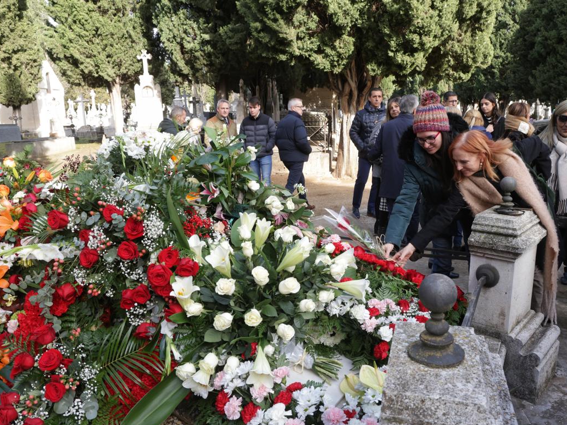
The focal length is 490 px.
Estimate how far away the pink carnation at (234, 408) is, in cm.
227.7
